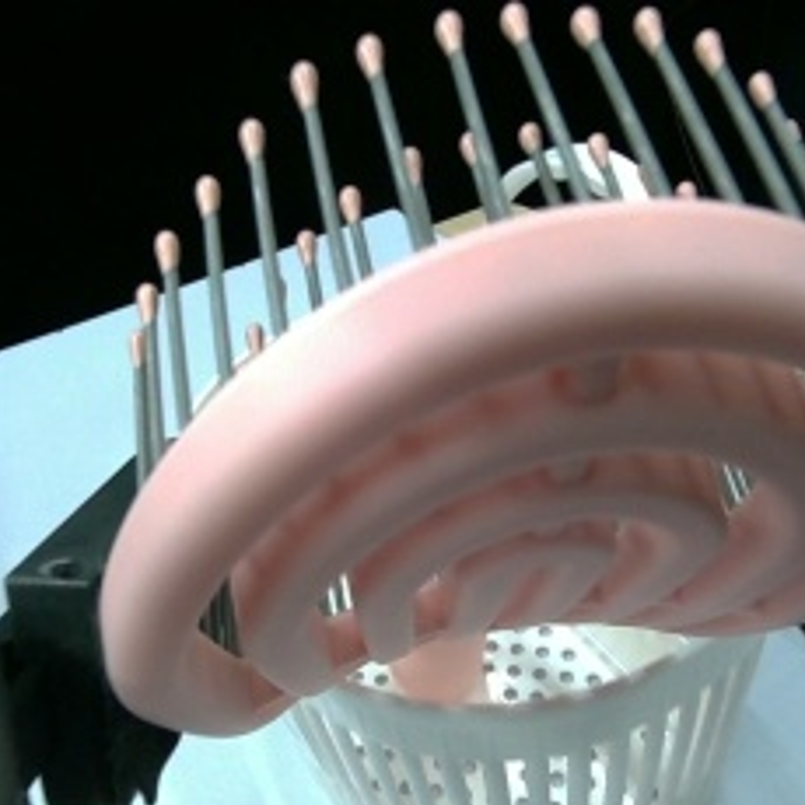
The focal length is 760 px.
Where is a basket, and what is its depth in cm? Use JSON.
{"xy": [533, 743], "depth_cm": 13.6}
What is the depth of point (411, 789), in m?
0.160
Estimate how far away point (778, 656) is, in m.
0.241
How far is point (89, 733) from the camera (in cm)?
6.8
